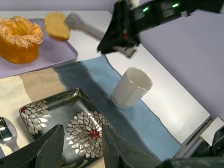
(1) Should the hand be moved left or right to match up with the cutlery seen at (6,132)?
Solution: For the cutlery seen at (6,132), it's left.
(2) Still short of the cutlery seen at (6,132) after the jaws advance 70 mm straight ahead? Yes or no?
Solution: yes
